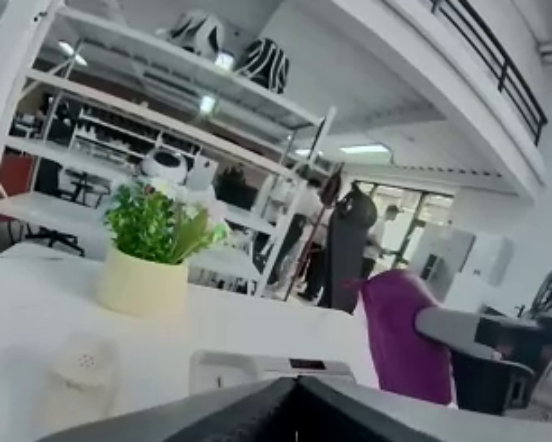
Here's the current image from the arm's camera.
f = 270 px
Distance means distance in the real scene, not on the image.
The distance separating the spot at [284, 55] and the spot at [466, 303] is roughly 343 cm.
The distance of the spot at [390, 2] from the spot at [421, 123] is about 147 cm.
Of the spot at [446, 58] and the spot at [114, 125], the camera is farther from the spot at [114, 125].
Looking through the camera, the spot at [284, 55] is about 172 cm away.
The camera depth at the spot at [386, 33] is 169 cm.
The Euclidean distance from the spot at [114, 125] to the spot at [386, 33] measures 566 cm.
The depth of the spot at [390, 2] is 160 cm.
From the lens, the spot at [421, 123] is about 272 cm away.
